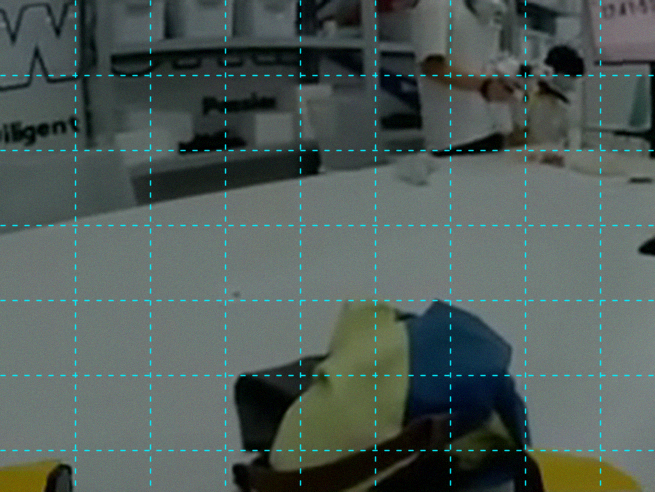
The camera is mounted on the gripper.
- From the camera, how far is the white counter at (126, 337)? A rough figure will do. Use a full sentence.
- The estimated depth of the white counter at (126, 337) from the camera is 0.5 meters.
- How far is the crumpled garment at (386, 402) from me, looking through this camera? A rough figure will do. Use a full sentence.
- The estimated depth of the crumpled garment at (386, 402) from the camera is 0.3 meters.
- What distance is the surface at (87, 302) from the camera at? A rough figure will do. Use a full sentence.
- Seen from the camera, the surface at (87, 302) lies at a depth of 0.6 meters.
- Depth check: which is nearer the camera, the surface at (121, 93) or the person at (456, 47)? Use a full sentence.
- For the surface at (121, 93) versus the person at (456, 47), closer to the camera is the person at (456, 47).
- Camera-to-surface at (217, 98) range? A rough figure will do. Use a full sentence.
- The surface at (217, 98) sits 2.9 meters from the camera.
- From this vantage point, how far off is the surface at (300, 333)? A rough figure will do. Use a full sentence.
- The estimated depth of the surface at (300, 333) from the camera is 0.5 meters.
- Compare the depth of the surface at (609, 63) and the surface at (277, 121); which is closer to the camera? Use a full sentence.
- Weighing the surface at (609, 63) against the surface at (277, 121) for camera distance, the nearer is the surface at (609, 63).
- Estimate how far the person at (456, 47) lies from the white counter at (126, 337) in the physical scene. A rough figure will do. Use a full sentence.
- From the white counter at (126, 337) to the person at (456, 47) it is 1.6 meters.
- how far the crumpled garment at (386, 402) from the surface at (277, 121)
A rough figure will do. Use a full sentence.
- The vector from the crumpled garment at (386, 402) to the surface at (277, 121) has a length of 2.5 meters.
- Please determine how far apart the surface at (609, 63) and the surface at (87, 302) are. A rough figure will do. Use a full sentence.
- The distance separating the surface at (609, 63) and the surface at (87, 302) is roughly 2.3 meters.
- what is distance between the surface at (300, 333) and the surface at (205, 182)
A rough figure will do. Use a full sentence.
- The distance from the surface at (300, 333) to the surface at (205, 182) is 2.5 meters.
